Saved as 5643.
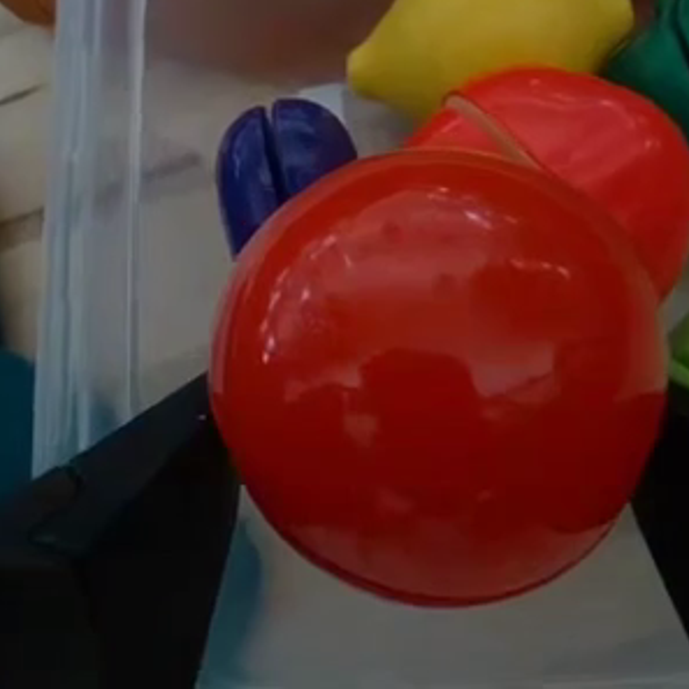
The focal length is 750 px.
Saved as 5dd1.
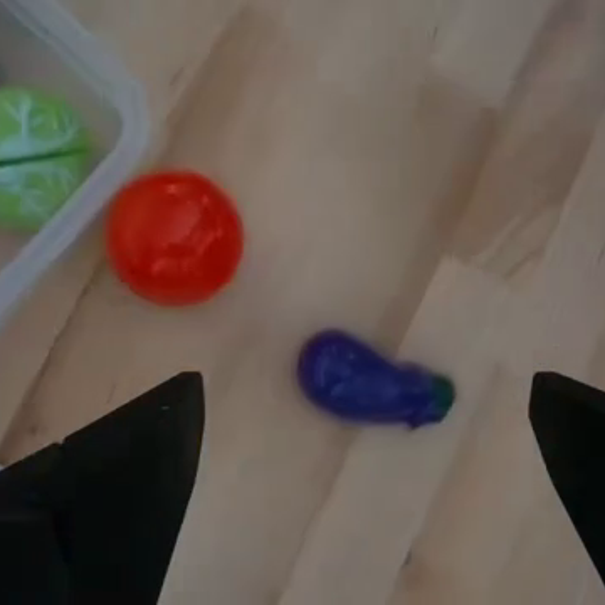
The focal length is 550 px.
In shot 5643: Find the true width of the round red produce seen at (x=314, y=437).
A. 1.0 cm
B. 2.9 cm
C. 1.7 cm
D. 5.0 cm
D. 5.0 cm
